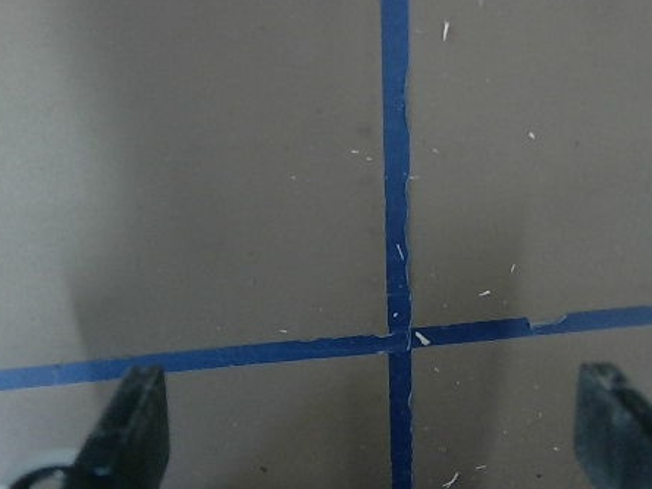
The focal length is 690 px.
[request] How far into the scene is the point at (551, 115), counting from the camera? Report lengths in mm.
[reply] Around 251 mm.
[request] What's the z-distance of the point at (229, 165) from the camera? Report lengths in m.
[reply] 0.251 m or so.
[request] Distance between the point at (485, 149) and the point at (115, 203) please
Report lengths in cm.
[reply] Estimated: 13.9 cm.
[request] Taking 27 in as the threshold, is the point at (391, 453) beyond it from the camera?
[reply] No.
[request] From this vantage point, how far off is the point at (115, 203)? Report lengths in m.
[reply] That's 0.254 m.
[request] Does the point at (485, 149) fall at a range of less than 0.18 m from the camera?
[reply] No.
